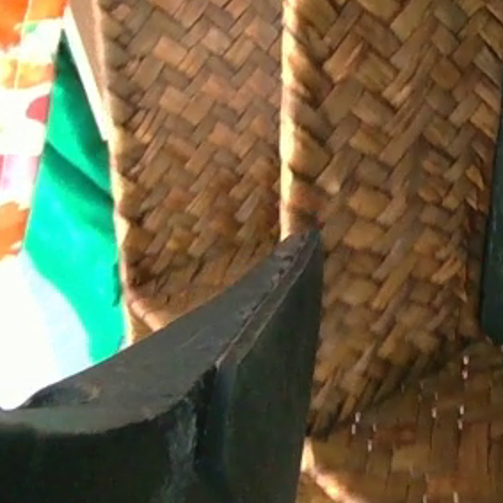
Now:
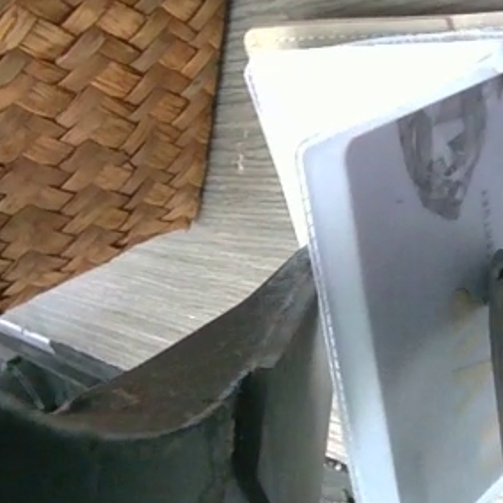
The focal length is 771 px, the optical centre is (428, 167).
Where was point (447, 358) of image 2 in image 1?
out of view
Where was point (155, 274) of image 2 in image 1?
out of view
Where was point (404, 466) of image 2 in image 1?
out of view
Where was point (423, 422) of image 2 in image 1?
out of view
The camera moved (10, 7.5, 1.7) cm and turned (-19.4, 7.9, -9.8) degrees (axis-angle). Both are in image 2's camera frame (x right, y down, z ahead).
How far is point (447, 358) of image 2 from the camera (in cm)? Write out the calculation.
Same point in image 1: out of view, so can't triangulate
Depth by eye ≈ 14.2 cm
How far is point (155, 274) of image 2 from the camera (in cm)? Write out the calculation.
Same point in image 1: out of view, so can't triangulate
Depth by eye ≈ 32.4 cm
